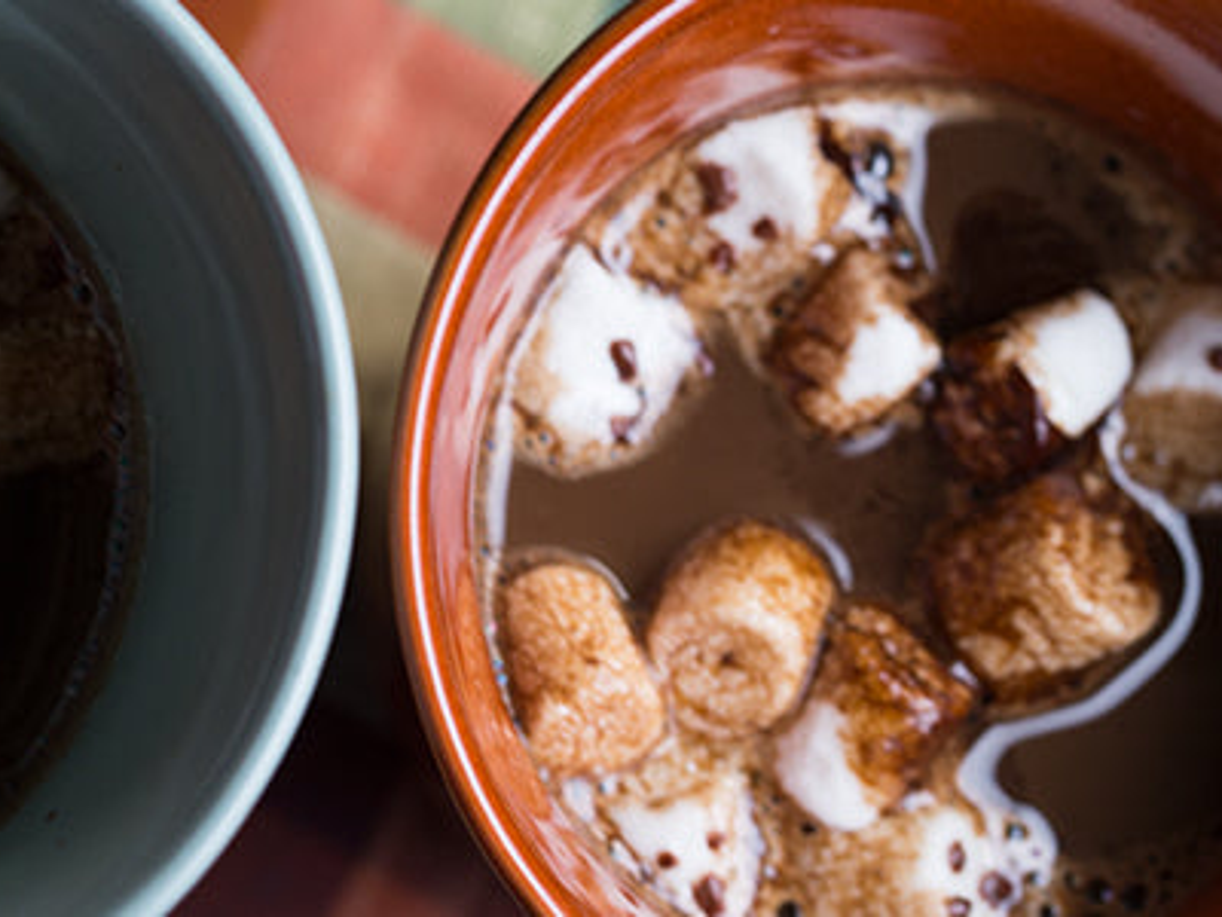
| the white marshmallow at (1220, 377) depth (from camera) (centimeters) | 16.7 |
